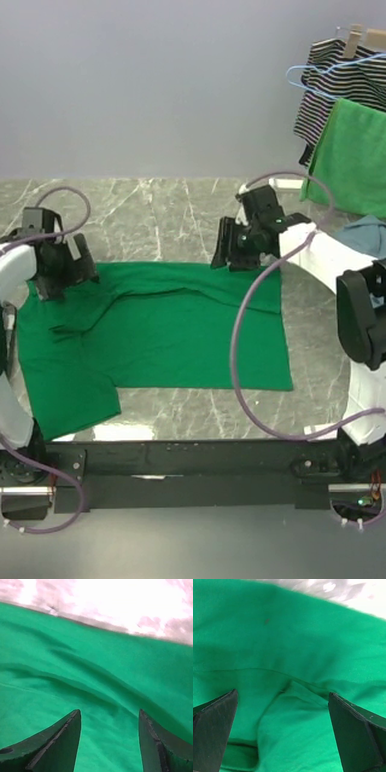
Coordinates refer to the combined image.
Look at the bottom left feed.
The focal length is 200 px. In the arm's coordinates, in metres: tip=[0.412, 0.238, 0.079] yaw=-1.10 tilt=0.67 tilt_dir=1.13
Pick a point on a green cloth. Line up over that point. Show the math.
Green cloth: at (101, 675)
Spot straight below the gripper: (139, 688)
Error right in the picture ≈ -0.042 m
Error up in the picture ≈ 0.008 m
Picture right, in the arm's axes = (cos(yaw), sin(yaw)) = (cos(-1.10), sin(-1.10)) = (0.454, -0.891)
Picture up, in the arm's axes = (-sin(yaw), cos(yaw)) = (0.891, 0.454)
Move = error right · picture right + error up · picture up = -0.042 · (0.454, -0.891) + 0.008 · (0.891, 0.454) = (-0.012, 0.041) m
Goal = tip + move = (0.412, 0.238) + (-0.012, 0.041) = (0.400, 0.279) m
Length of the move = √((-0.012)² + 0.041²) = 0.043 m
Lined up before the move (within 0.02 m)? 0.043 ≥ 0.02, so no
